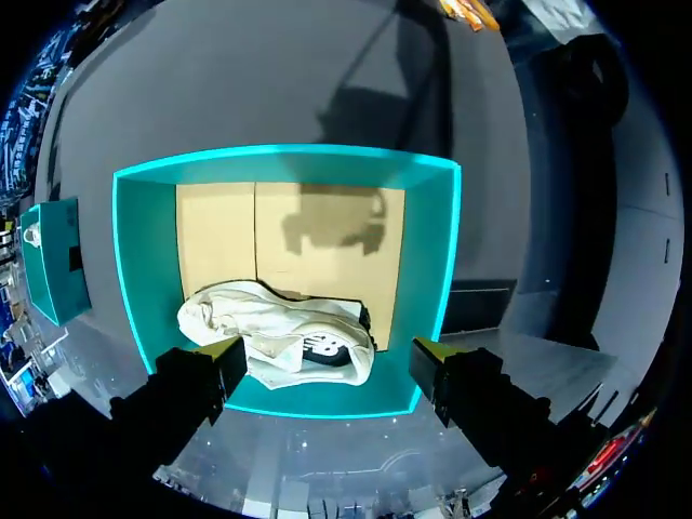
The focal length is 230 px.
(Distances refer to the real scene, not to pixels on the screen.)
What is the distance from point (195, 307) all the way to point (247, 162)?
0.209 metres

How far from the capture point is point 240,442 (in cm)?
41.9

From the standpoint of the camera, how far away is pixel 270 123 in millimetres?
284

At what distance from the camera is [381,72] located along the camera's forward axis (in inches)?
10.67

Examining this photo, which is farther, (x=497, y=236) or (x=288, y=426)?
(x=288, y=426)

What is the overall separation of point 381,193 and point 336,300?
17.2 centimetres

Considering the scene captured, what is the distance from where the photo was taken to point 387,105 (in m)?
0.286

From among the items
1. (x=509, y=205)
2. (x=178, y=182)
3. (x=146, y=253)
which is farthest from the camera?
(x=509, y=205)

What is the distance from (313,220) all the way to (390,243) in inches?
4.65

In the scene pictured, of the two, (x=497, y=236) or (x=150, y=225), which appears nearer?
(x=150, y=225)

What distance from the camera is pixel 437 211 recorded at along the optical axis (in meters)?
0.218

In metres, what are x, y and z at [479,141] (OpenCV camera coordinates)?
(0.242, -0.203, 0.302)

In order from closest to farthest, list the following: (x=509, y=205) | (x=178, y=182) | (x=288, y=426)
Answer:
(x=178, y=182) → (x=509, y=205) → (x=288, y=426)

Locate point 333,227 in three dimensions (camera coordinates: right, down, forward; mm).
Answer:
(-8, -44, 321)

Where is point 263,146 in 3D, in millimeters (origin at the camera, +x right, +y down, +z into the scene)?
(-62, -93, 165)

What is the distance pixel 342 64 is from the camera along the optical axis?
0.265 metres

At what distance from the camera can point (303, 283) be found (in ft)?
1.104

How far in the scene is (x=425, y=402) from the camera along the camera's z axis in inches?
16.28

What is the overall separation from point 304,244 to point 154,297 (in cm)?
24.5

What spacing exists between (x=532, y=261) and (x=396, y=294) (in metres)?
0.328

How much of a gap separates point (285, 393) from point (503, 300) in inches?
16.90

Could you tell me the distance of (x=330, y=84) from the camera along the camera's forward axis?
27.4 centimetres
